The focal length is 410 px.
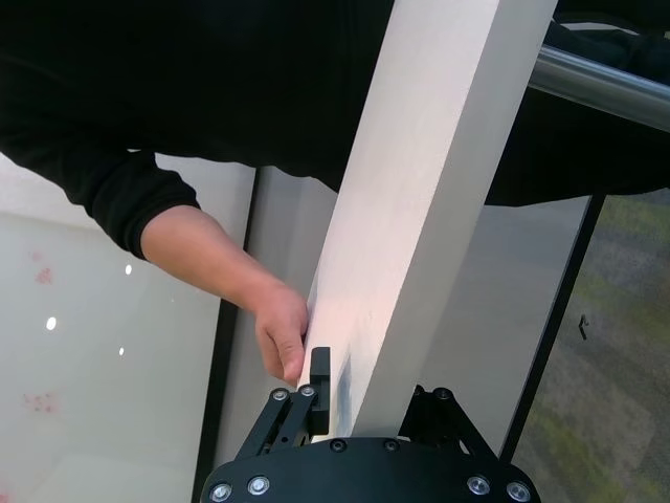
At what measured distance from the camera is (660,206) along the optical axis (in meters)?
1.004

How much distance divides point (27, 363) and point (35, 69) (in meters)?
1.079

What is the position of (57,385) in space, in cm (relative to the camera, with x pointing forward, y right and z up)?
(124.1, -83.4, -39.4)

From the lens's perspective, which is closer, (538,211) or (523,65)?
(523,65)

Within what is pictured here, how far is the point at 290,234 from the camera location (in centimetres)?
119.6

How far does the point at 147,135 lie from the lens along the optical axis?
56.2 centimetres

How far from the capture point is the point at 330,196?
1173 mm

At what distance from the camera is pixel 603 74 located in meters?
0.292

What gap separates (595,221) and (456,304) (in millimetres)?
478

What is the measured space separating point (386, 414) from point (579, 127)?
675mm

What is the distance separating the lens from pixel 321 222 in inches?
46.88

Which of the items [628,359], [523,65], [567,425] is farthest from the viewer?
[567,425]

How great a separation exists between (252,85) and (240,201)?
65.0 cm

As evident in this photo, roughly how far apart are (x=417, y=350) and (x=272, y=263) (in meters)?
1.101

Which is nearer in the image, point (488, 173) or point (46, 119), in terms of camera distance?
point (488, 173)

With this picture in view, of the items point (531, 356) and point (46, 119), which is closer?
point (46, 119)

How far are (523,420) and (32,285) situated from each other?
5.228 feet

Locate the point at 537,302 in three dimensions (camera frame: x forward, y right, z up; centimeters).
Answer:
(130.9, 66.4, -14.9)

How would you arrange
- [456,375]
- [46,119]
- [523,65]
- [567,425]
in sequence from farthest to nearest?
[456,375]
[567,425]
[46,119]
[523,65]

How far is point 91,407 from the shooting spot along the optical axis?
50.05 inches

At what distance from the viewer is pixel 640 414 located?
955mm

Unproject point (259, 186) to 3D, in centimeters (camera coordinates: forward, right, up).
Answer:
(114.6, -19.9, 19.4)

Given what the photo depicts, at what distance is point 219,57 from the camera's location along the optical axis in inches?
19.10
